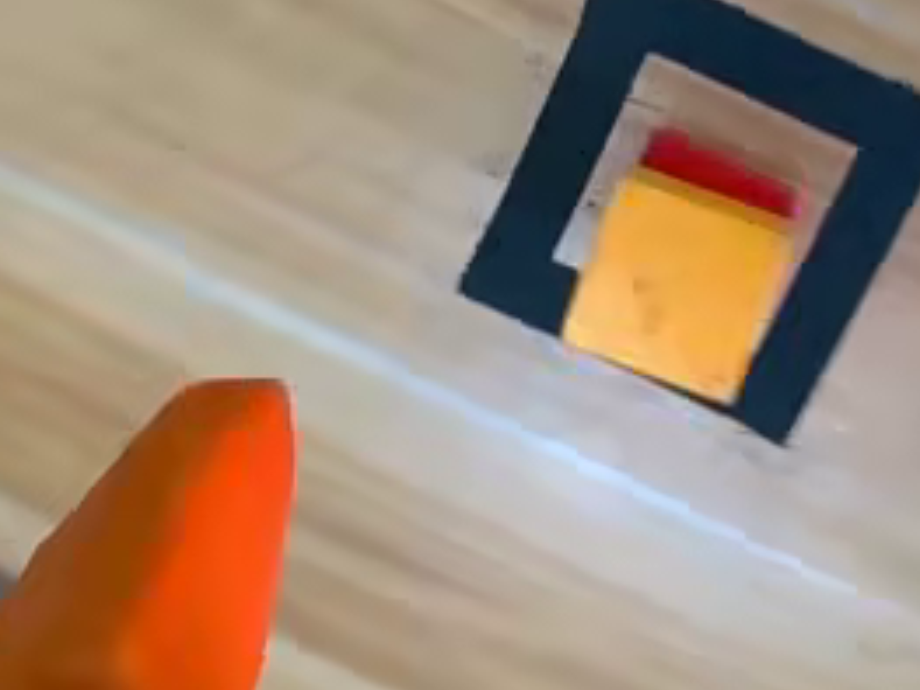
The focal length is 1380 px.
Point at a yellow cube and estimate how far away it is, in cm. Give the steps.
Position in the image: (683, 274)
Endpoints: (647, 373), (712, 195)
Size in the image = √((712 - 647)² + (373 - 195)²) = 189 px
Real size ≈ 4.1 cm
Distance from the camera = focal length · real size / size in the image = 1380 · 4.1 / 189 = 29.9 cm
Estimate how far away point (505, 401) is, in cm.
39.1
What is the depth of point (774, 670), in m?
0.398
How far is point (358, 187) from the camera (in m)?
0.383
